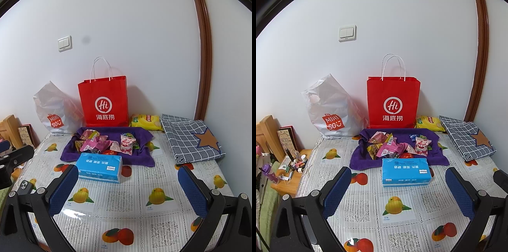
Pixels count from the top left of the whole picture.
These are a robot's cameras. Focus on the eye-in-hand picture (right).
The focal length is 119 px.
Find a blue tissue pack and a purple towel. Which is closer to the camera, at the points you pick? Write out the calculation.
Blue tissue pack: pixel (405, 172), depth ≈ 35.4 cm
Purple towel: pixel (364, 161), depth ≈ 40.5 cm
Depths: 35.4 < 40.5
Answer: blue tissue pack
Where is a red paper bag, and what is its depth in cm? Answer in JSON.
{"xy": [394, 103], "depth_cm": 51.4}
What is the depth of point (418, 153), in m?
0.493
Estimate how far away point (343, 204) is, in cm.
29.1
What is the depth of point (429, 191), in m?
0.356
